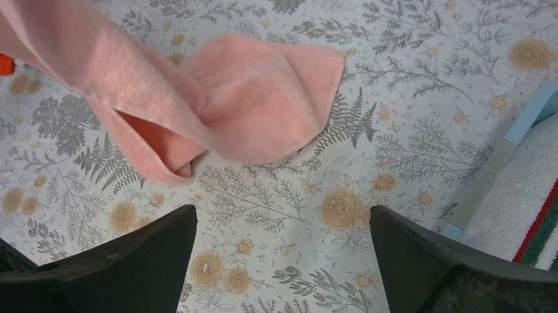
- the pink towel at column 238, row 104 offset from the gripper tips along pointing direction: 217 millimetres
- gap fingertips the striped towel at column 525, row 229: 191 millimetres
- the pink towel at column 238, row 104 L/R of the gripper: left
